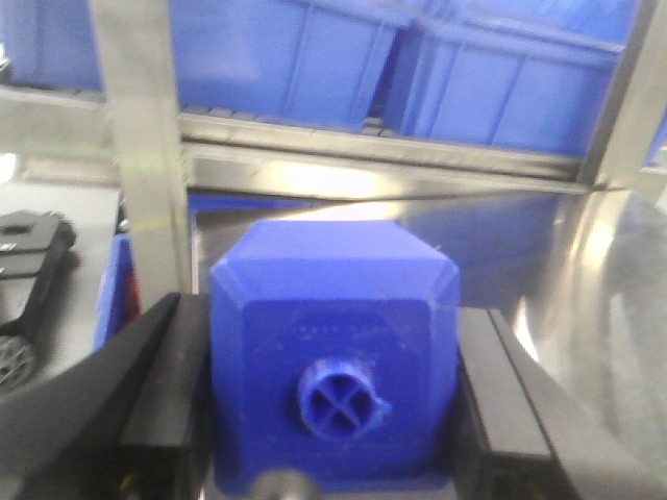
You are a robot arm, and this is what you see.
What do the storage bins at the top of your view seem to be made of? Plastic
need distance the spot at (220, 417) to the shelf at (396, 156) 23.0 inches.
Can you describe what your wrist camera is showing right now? A blue, blocky object with a round, cross-marked feature on its face is between my dark gripper fingers. Behind it is a metal frame with shiny surfaces, and blue plastic bins sit along the top of the view. A black item lies on a pale surface at the left.
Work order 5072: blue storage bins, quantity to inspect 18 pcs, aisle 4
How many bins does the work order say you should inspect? 18 pcs
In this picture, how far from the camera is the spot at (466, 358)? 3.7 inches.
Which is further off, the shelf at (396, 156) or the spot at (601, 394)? The shelf at (396, 156).
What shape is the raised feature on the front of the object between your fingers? Round, with a cross inside
